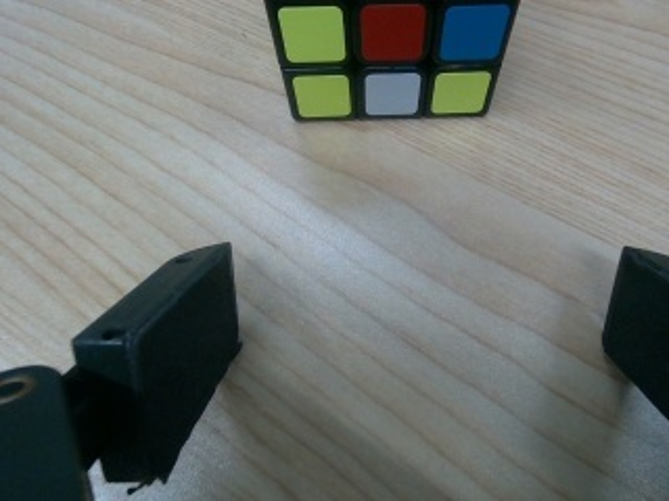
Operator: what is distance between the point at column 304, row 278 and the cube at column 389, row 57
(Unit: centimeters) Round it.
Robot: 6 cm.
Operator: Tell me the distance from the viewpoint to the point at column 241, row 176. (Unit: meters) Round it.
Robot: 0.12 m.
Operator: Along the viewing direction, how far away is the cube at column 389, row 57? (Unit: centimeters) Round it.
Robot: 11 cm.
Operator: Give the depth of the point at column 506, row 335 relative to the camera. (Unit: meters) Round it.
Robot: 0.10 m.
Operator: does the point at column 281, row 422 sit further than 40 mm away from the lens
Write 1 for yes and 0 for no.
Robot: 1
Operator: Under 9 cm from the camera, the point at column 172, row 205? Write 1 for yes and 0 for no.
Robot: 0
